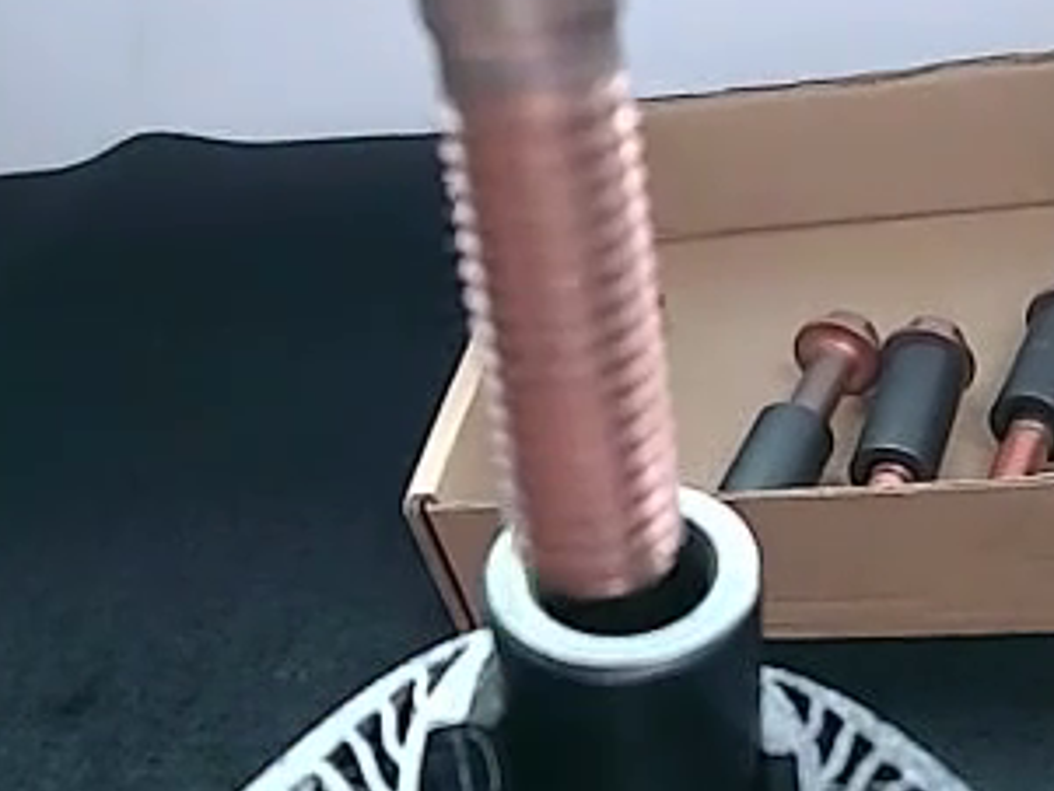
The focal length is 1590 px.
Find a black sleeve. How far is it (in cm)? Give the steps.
Location: (628, 743)
Endpoints: (499, 750), (761, 728)
Size in the image = √((761 − 499)² + (750 − 728)²) = 263 px
Real size ≈ 2.0 cm
Depth = focal length × real size / size in the image = 1590 × 2.0 / 263 = 12.1 cm
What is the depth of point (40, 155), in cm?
54.9
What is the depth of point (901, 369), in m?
0.336
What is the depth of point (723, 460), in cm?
35.5
